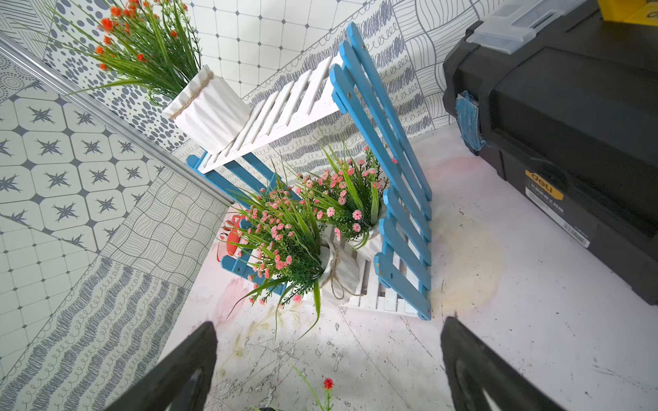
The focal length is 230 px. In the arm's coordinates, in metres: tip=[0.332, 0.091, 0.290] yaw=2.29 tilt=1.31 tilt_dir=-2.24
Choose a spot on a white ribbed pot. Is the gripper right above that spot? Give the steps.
White ribbed pot: at (213, 117)
Where the gripper would land: (463, 409)
Offset right in the picture ≈ -0.147 m
Offset up in the picture ≈ 0.257 m
Picture right, in the arm's axes = (cos(yaw), sin(yaw)) = (cos(2.29), sin(2.29)) = (-0.659, 0.752)
Picture up, in the arm's axes = (-sin(yaw), cos(yaw)) = (-0.752, -0.659)
Move = offset right × picture right + offset up × picture up = -0.147 × (-0.659, 0.752) + 0.257 × (-0.752, -0.659) = (-0.096, -0.280) m
Goal = tip + move = (0.332, 0.091) + (-0.096, -0.280) = (0.236, -0.189) m
Distance to move = √((-0.096)² + (-0.280)²) = 0.296 m
Lined up (within 0.02 m)? 0.296 ≥ 0.02, so no
